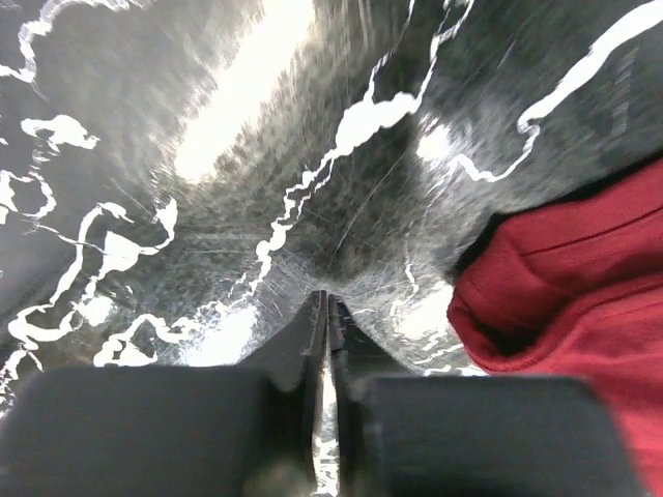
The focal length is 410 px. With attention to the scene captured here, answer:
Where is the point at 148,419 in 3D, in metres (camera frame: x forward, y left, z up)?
(0.032, 0.015, -0.013)

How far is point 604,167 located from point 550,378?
0.395 feet

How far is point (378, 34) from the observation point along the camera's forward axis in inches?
4.44

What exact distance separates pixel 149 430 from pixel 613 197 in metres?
0.15

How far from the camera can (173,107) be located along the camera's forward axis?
129 mm

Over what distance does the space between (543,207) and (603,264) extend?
0.094ft

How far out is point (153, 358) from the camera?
0.635 ft

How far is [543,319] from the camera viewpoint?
0.14 meters

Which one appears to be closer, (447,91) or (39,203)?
(447,91)

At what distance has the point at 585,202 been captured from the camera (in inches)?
5.16

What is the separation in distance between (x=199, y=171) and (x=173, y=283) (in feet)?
0.17

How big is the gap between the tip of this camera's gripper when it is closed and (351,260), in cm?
1.9

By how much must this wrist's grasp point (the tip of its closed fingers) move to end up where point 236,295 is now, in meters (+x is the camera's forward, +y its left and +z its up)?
(0.019, 0.038, 0.001)

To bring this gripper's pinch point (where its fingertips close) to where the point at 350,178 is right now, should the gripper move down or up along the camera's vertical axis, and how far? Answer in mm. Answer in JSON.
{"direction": "up", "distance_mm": 44}

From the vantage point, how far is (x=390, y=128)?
127mm

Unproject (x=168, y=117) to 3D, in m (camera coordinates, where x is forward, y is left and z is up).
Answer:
(0.131, 0.054, 0.044)

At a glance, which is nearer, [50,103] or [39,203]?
[50,103]

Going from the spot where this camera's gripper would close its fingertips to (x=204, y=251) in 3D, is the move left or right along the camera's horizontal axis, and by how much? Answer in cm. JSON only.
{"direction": "left", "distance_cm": 4.8}

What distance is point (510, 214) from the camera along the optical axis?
138 mm

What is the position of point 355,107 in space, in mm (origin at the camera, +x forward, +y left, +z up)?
(124, -7, 45)

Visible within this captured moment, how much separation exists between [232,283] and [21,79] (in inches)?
3.82

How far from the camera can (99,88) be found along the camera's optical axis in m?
0.13

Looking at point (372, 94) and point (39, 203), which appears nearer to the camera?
point (372, 94)

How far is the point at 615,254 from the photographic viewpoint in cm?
13.5

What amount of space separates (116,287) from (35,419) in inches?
6.12

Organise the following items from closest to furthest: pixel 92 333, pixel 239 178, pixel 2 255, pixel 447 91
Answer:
pixel 447 91, pixel 239 178, pixel 2 255, pixel 92 333

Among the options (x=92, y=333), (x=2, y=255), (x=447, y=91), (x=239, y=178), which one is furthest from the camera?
(x=92, y=333)
